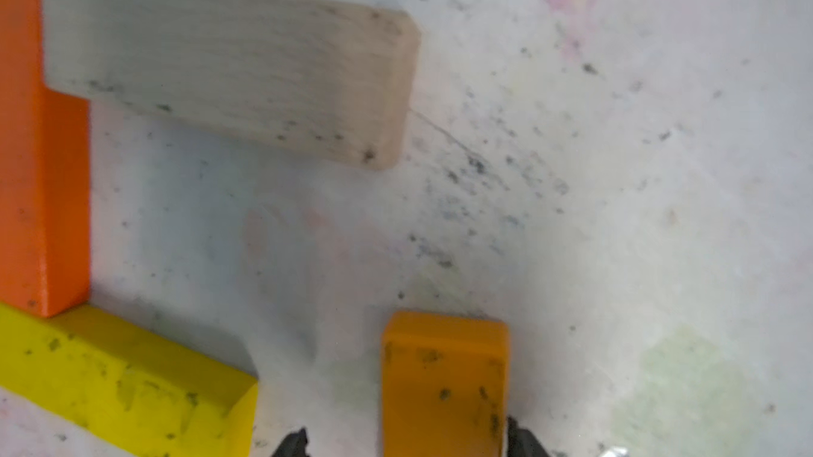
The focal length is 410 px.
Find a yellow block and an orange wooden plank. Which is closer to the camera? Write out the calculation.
Yellow block: pixel (153, 396), depth ≈ 11.1 cm
Orange wooden plank: pixel (447, 356), depth ≈ 8.6 cm
Compare the depths: 8.6 < 11.1
Closer: orange wooden plank
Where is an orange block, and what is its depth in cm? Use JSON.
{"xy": [21, 123], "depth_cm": 10.4}
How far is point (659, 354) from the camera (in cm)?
8.7
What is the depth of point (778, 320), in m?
0.079
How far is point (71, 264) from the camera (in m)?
0.120
